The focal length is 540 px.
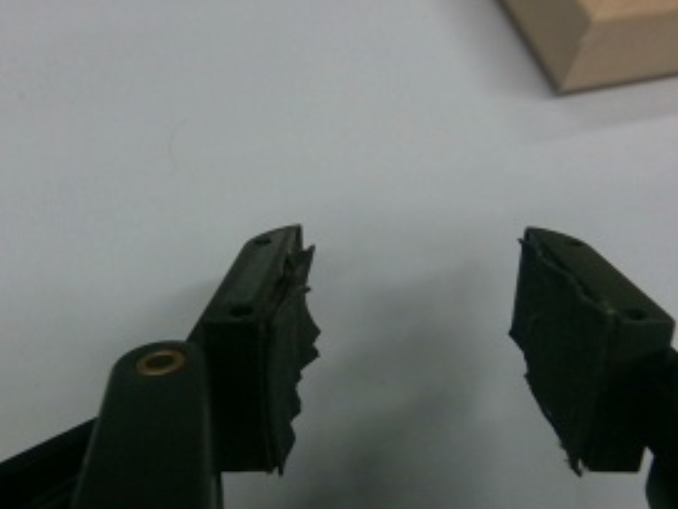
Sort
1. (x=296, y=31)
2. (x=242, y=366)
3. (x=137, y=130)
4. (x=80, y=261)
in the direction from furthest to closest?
1. (x=296, y=31)
2. (x=137, y=130)
3. (x=80, y=261)
4. (x=242, y=366)

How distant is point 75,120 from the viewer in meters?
0.161

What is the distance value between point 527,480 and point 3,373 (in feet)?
0.381

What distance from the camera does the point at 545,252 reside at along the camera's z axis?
0.089m

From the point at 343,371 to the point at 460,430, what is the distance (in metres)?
0.029

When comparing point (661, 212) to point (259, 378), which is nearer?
point (259, 378)

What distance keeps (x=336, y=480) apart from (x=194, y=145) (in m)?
0.098

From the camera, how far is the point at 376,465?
4.41 inches

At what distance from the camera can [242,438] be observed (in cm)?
7.5

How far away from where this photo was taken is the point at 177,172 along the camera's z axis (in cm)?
15.1

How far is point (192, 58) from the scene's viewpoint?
0.174 m

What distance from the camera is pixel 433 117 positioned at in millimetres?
161

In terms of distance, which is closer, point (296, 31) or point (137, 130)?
point (137, 130)

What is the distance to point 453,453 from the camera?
0.113 metres

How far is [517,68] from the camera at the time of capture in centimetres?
17.2

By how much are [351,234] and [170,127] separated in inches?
2.51

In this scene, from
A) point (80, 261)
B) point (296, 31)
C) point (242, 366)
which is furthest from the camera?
point (296, 31)

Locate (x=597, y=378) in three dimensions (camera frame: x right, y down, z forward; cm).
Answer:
(3.5, 1.7, 7.1)

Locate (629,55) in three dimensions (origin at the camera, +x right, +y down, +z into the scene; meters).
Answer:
(0.085, -0.058, 0.153)

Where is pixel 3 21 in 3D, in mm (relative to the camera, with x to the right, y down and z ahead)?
(-111, -78, 183)

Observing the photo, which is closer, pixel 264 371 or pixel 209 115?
pixel 264 371

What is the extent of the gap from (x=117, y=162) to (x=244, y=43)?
59 mm

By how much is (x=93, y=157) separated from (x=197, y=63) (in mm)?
45
